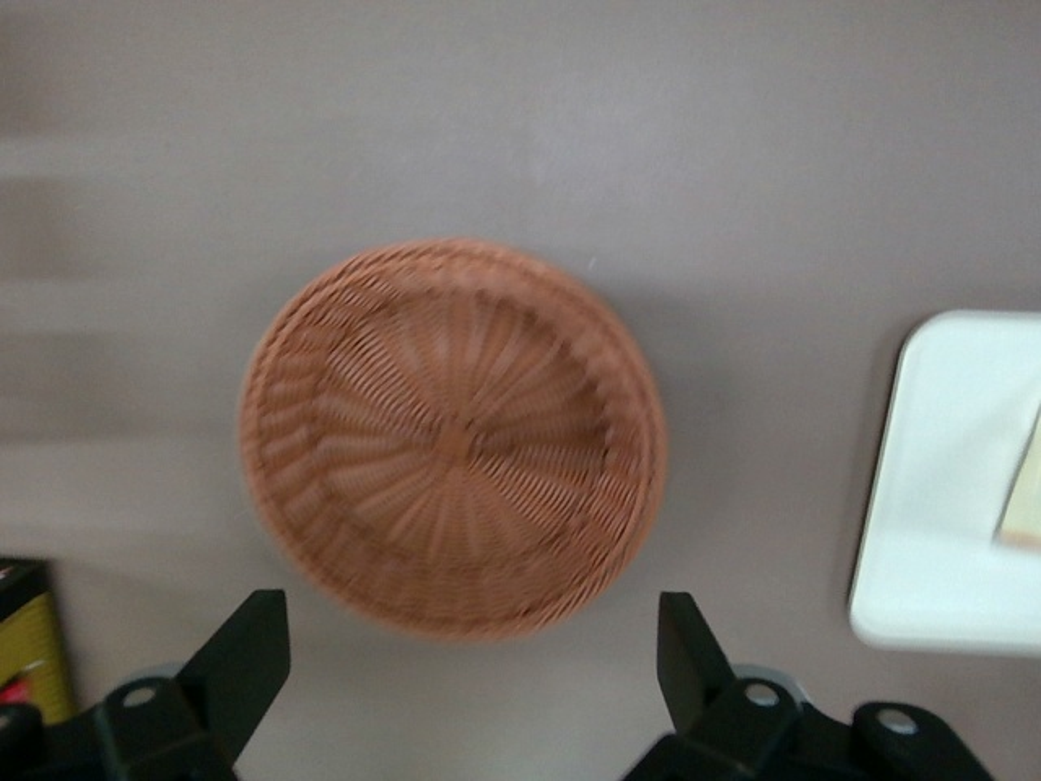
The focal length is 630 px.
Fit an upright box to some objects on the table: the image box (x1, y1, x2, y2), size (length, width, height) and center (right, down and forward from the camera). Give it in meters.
- brown wicker basket: [239, 239, 665, 639], [0.283, 0.282, 0.061], [-0.046, 0.039, 0.456] m

